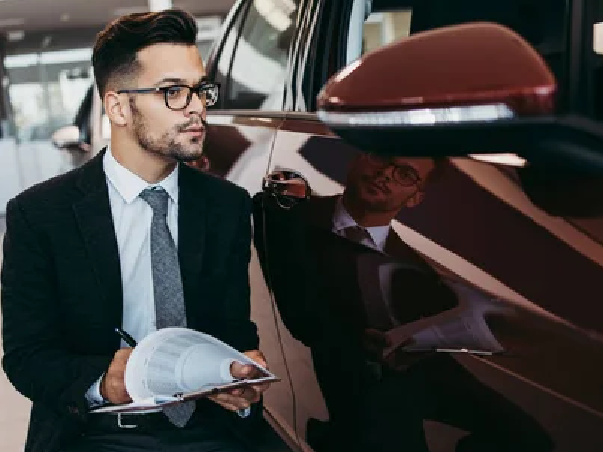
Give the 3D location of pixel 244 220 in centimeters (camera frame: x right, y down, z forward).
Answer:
(-12, -1, 173)

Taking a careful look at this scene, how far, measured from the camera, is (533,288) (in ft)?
2.92

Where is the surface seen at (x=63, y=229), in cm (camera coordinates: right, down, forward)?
(-45, 1, 159)

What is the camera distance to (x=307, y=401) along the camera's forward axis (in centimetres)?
160

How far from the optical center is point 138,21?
5.37ft

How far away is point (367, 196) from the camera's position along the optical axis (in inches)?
50.0

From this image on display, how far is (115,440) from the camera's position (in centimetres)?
163

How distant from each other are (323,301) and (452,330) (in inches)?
16.4

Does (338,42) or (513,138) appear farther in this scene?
(338,42)

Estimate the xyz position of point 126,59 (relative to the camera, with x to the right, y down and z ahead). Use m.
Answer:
(-0.34, -0.32, 1.63)

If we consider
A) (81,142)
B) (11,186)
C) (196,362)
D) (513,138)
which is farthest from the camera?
(11,186)

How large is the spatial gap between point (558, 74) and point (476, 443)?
55 cm

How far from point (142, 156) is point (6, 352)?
0.46 m

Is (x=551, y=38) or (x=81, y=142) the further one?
(x=81, y=142)

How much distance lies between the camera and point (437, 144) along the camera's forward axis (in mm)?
864

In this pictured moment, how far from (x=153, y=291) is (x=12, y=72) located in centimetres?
1573

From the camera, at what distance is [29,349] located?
5.21 ft

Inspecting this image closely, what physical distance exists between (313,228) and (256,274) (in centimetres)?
37

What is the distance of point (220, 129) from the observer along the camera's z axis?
7.15 ft

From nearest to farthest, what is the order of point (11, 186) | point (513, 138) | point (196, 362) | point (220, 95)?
point (513, 138) < point (196, 362) < point (220, 95) < point (11, 186)

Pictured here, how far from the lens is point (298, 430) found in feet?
5.57

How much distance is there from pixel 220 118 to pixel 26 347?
35.6 inches

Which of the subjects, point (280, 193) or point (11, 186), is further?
point (11, 186)
